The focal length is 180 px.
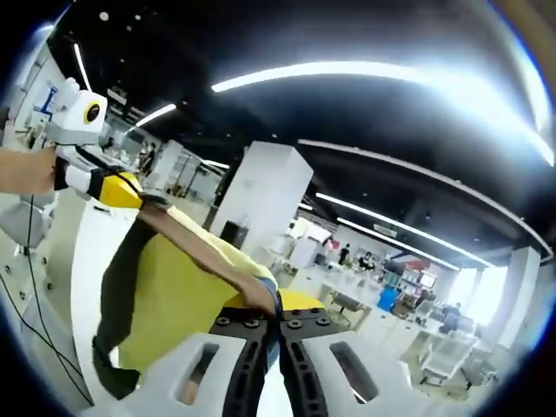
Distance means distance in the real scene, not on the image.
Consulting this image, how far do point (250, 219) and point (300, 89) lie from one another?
2220 mm

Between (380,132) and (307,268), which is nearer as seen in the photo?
(380,132)

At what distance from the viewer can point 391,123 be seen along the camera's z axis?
184.3cm

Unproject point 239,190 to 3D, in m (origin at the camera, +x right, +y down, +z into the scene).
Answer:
(-0.667, -0.354, 3.482)

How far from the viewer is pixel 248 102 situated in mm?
2724

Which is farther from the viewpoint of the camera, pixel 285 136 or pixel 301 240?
pixel 285 136

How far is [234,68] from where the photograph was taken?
197.2cm

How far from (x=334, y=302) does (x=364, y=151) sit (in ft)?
8.438

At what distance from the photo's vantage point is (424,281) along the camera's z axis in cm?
340.7

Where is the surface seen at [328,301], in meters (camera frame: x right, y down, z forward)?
(1.000, 1.684, 2.972)

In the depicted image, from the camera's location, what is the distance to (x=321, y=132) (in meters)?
2.781

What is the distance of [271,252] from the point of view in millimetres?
2727

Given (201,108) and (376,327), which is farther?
(201,108)

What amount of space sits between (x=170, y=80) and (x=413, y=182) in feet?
16.275

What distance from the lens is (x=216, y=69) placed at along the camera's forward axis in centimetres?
208.9

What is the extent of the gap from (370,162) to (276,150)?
1.733 metres

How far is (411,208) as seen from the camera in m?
3.310
